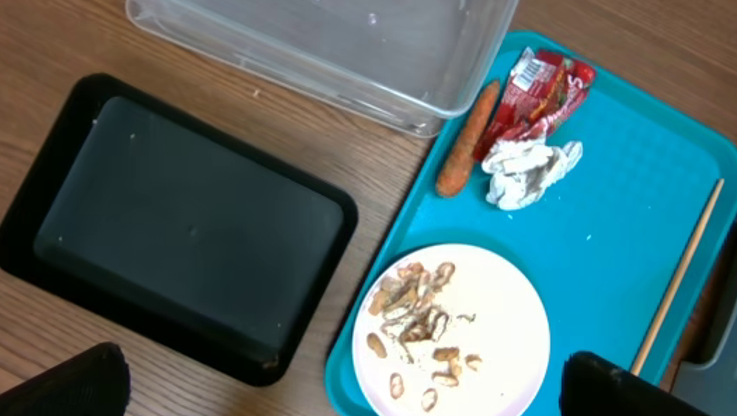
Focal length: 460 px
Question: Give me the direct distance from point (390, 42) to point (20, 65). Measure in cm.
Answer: 34.6

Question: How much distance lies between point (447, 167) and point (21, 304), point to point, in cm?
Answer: 40.8

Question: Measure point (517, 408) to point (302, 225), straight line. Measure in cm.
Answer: 26.8

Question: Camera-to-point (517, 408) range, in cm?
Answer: 43.9

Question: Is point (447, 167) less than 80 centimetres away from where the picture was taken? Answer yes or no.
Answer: yes

